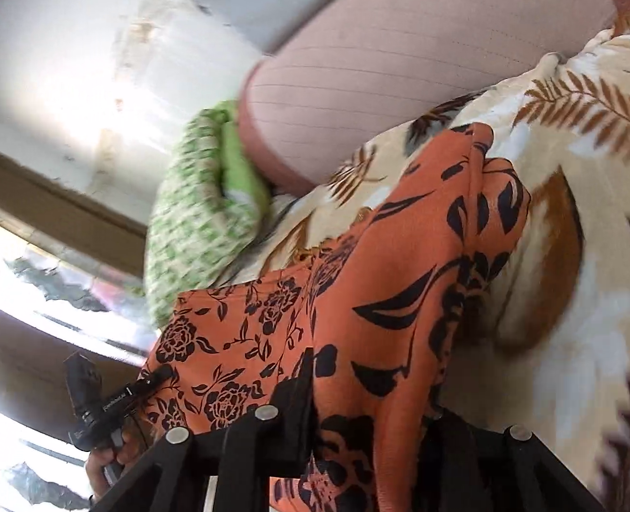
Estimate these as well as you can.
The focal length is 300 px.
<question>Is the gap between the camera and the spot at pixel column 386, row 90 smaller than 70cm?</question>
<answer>Yes</answer>
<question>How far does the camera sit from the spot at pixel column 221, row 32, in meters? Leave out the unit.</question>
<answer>0.578</answer>
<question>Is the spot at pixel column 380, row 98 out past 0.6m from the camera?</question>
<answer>No</answer>
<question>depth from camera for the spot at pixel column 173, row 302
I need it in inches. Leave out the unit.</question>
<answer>29.3</answer>
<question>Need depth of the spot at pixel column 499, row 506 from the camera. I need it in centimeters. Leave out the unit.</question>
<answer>4.5</answer>
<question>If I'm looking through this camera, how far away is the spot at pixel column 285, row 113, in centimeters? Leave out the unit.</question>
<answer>49.8</answer>
